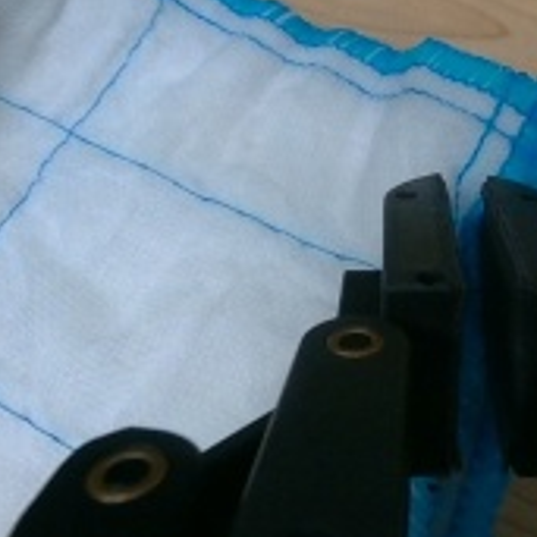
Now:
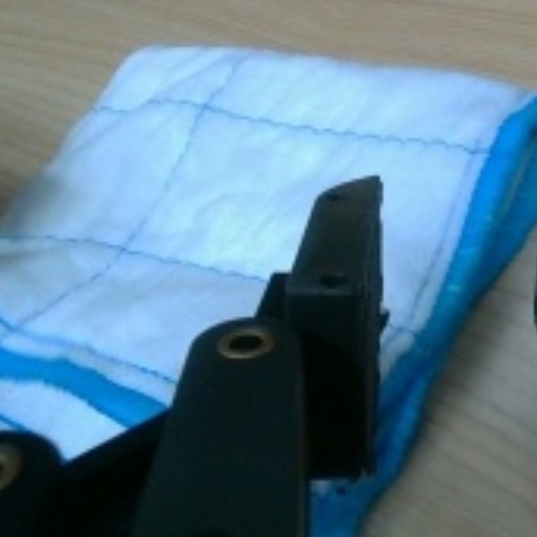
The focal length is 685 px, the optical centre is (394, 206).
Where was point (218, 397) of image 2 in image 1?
on the gripper
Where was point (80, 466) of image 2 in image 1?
on the gripper
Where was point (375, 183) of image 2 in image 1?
on the gripper
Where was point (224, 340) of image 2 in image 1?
on the gripper
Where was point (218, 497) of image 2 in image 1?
on the gripper
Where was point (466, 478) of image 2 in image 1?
out of view
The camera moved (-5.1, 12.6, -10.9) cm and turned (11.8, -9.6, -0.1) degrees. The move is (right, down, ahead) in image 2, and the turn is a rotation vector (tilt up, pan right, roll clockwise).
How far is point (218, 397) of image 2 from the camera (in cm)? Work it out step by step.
In image 1: it moves with the camera, so can't triangulate
Depth: about 6.2 cm
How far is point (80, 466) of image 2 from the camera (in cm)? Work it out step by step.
In image 1: it moves with the camera, so can't triangulate
Depth: about 6.2 cm
